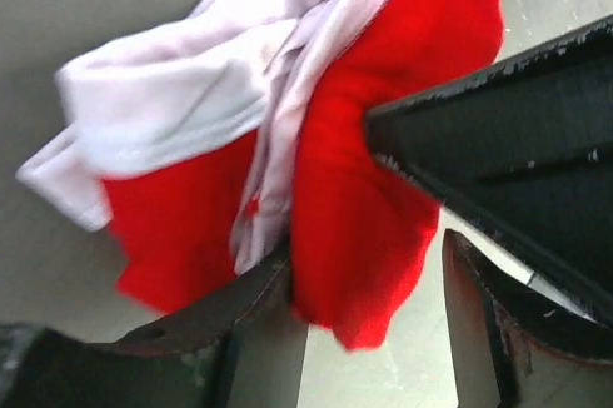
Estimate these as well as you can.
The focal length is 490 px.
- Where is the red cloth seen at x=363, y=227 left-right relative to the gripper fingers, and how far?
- 0.3 cm left
